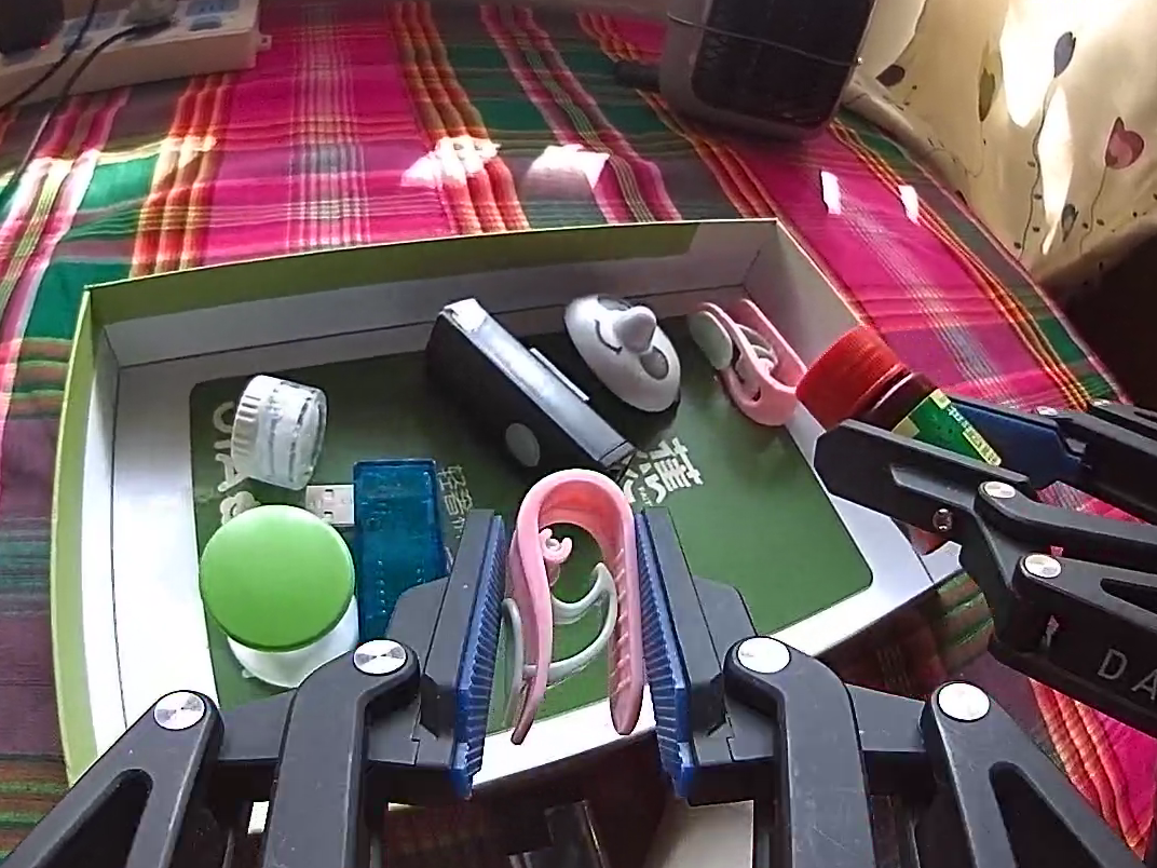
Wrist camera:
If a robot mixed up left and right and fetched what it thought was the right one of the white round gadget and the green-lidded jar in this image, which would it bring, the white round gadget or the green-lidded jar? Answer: the green-lidded jar
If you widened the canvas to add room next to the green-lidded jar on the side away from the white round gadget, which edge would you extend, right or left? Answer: left
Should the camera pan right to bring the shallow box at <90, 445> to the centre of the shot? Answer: no
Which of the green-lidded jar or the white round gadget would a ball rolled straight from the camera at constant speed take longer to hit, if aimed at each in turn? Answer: the white round gadget
